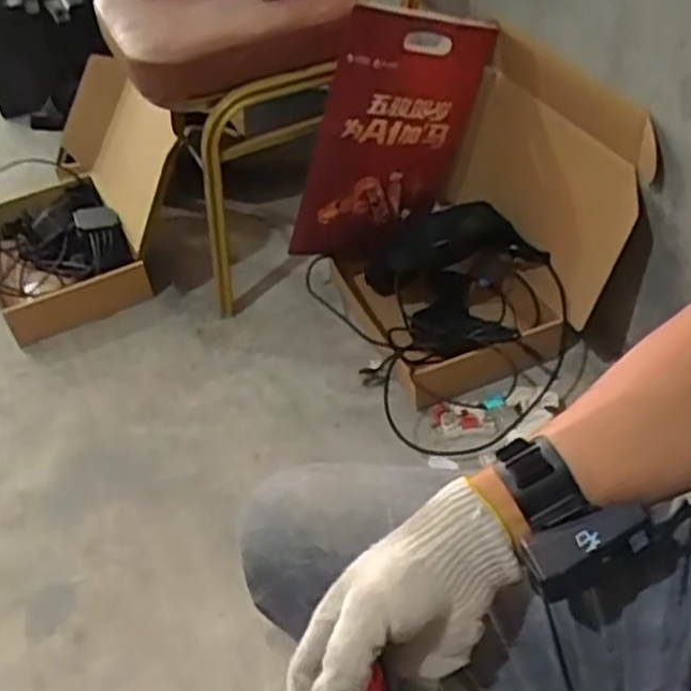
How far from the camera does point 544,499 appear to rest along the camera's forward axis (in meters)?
0.45

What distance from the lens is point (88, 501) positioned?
3.601 ft

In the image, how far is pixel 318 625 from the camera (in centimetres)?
46.3

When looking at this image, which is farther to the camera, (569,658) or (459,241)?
(459,241)

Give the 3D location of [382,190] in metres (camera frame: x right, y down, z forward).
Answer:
(0.062, -0.258, 1.306)

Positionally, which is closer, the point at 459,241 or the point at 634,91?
the point at 634,91

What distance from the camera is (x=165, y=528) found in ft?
3.57

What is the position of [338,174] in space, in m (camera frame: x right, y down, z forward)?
(-0.011, -0.271, 1.243)

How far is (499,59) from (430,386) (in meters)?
0.55

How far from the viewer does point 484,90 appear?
4.339 ft

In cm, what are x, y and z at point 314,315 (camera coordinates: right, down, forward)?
(-5.3, -5.1, 135.5)

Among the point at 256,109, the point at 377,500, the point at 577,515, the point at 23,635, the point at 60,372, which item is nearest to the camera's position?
the point at 577,515

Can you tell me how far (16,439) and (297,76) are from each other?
667mm

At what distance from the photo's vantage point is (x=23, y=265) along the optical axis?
1281mm

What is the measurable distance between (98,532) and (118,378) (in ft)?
0.82

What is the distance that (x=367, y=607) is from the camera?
0.43 meters

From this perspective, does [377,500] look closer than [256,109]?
Yes

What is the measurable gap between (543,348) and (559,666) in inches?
31.46

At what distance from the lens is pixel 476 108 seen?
1.34 m

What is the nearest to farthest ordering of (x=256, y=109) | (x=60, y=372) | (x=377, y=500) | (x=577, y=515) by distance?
1. (x=577, y=515)
2. (x=377, y=500)
3. (x=256, y=109)
4. (x=60, y=372)

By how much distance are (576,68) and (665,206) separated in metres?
0.27

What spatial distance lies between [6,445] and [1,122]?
2.119 feet

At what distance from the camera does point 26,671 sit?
95.2 cm
